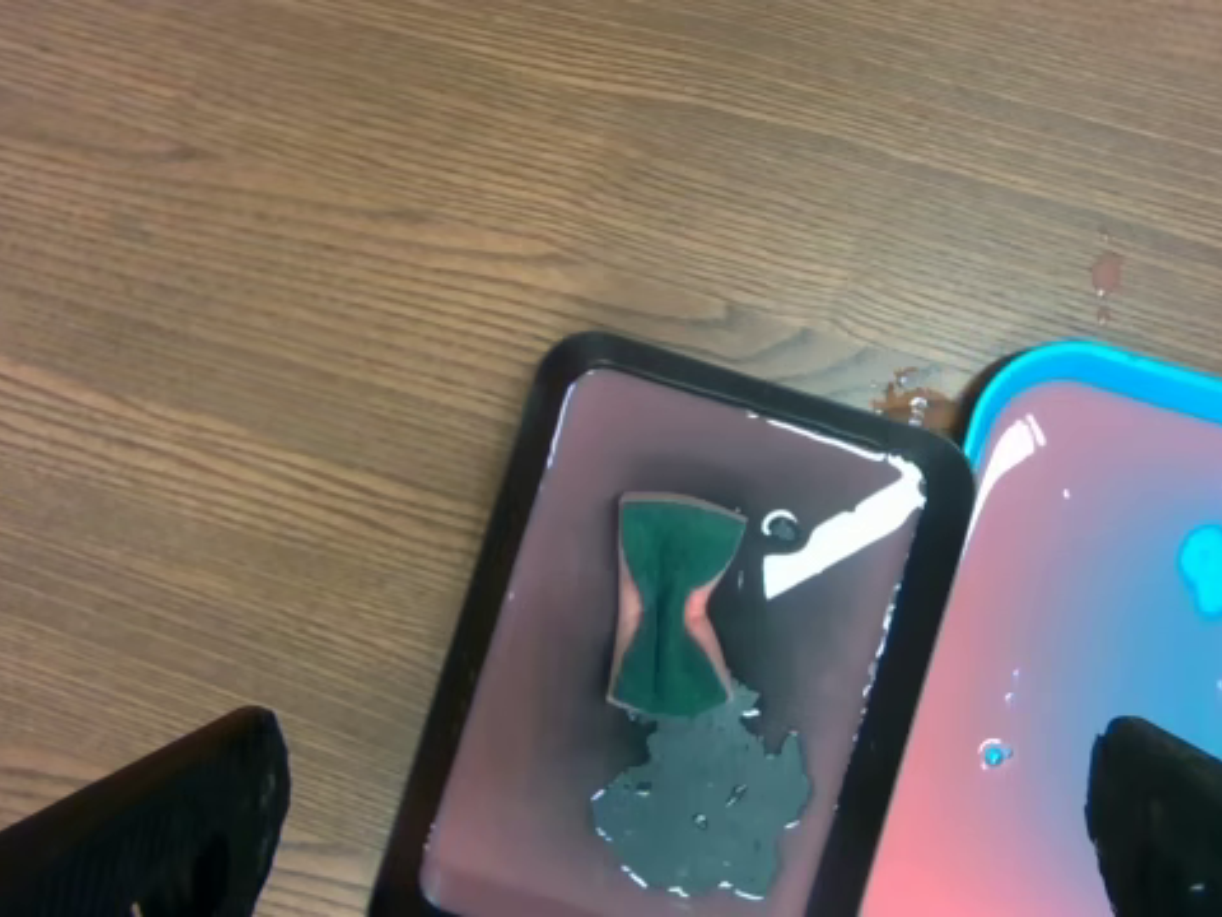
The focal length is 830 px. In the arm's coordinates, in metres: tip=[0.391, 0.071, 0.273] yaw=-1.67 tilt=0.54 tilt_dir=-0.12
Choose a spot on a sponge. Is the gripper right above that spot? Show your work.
Sponge: at (678, 599)
Going straight down, the gripper lands at: (677, 589)
Error right in the image: about 0.000 m
Error up in the image: about -0.004 m
Image right, in the arm's axes = (cos(yaw), sin(yaw)) = (cos(-1.67), sin(-1.67)) = (-0.099, -0.995)
Image up, in the arm's axes = (-sin(yaw), cos(yaw)) = (0.995, -0.099)
Move = error right * image right + error up * image up = 0.000 * (-0.099, -0.995) + (-0.004) * (0.995, -0.099) = (-0.004, 0.000) m
Goal = tip + move = (0.391, 0.071) + (-0.004, 0.000) = (0.387, 0.071) m
Distance to move = sqrt((-0.004)^2 + 0.000^2) = 0.004 m
Lined up (within 0.02 m)? 0.004 < 0.02, so yes
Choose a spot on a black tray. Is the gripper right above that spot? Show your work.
Black tray: at (507, 635)
Going straight down, the gripper lands at: (677, 589)
Error right in the image: about -0.075 m
Error up in the image: about -0.023 m
Image right, in the arm's axes = (cos(yaw), sin(yaw)) = (cos(-1.67), sin(-1.67)) = (-0.099, -0.995)
Image up, in the arm's axes = (-sin(yaw), cos(yaw)) = (0.995, -0.099)
Move = error right * image right + error up * image up = -0.075 * (-0.099, -0.995) + (-0.023) * (0.995, -0.099) = (-0.015, 0.077) m
Goal = tip + move = (0.391, 0.071) + (-0.015, 0.077) = (0.376, 0.148) m
Distance to move = sqrt((-0.015)^2 + 0.077^2) = 0.078 m
Lined up (within 0.02 m)? 0.078 >= 0.02, so no
